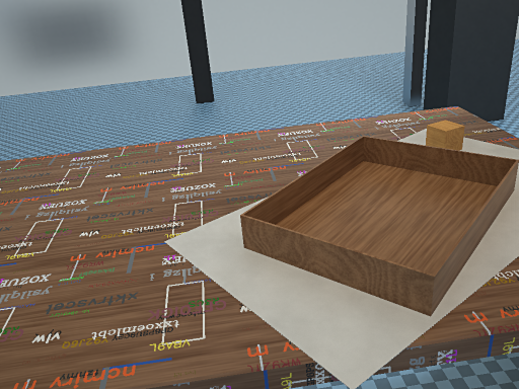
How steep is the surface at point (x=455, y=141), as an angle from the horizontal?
90 deg
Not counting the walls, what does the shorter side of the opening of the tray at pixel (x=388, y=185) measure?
0.216 meters
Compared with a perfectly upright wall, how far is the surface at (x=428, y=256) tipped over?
90 deg
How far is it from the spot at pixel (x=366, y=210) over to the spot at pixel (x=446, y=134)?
0.232 meters
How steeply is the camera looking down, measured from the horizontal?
26 deg
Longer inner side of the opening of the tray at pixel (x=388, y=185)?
0.289 meters
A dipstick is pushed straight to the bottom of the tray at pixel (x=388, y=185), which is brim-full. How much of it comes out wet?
0.041 meters
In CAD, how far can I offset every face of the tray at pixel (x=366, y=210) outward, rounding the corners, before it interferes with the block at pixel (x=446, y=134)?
0.081 meters
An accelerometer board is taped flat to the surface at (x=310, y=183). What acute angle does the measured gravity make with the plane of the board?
0 deg
